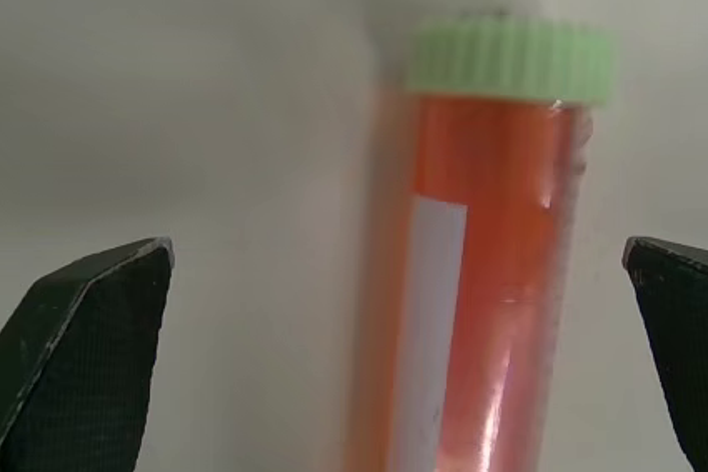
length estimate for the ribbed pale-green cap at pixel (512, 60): 1.4 inches
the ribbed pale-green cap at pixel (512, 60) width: 0.5 inches
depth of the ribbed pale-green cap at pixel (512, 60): 4.2 inches
